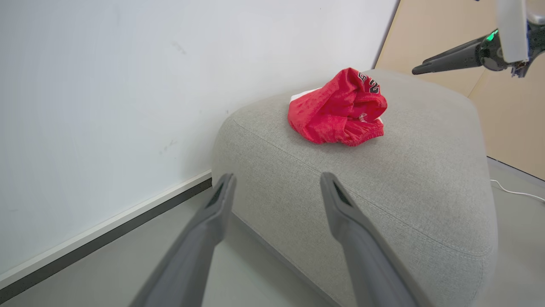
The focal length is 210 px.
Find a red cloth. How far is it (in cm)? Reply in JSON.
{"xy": [334, 114], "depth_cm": 37.0}
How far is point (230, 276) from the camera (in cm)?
49.6
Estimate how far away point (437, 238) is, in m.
0.276
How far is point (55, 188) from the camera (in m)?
0.371
